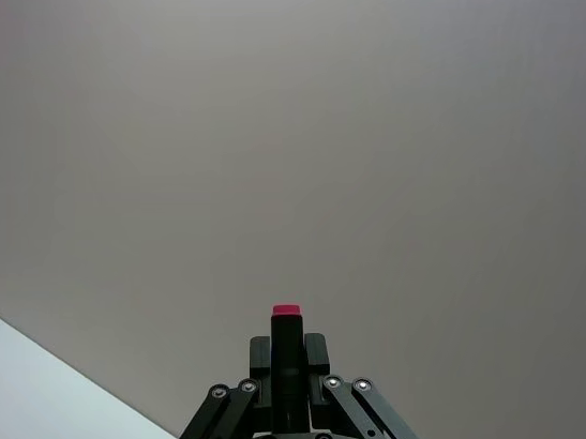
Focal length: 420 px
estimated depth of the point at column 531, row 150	340 mm
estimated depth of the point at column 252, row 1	454 mm
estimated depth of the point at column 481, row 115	357 mm
